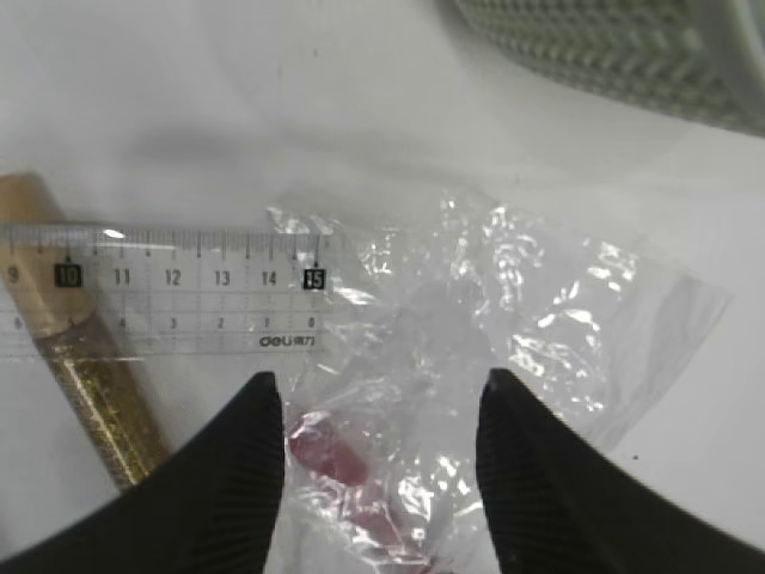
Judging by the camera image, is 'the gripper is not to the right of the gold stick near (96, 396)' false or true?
false
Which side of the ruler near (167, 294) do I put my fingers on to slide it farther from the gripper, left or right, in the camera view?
right
